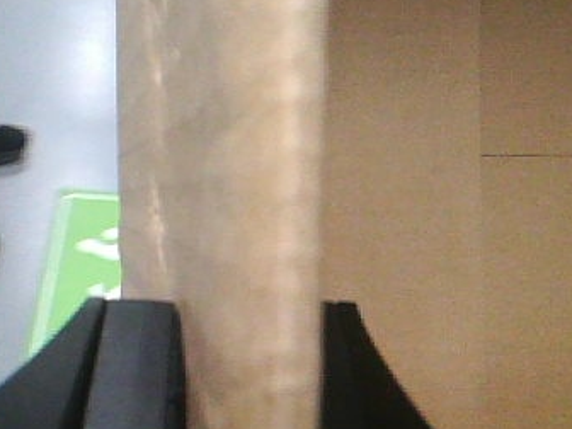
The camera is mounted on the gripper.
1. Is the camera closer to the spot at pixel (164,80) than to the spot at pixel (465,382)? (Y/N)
Y
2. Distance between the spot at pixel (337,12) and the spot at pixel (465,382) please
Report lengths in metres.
0.150 m
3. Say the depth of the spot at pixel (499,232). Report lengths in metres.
0.345 m
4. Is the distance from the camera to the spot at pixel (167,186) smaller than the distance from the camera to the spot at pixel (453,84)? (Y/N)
Y
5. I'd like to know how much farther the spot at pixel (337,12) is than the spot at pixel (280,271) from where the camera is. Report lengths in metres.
0.236 m
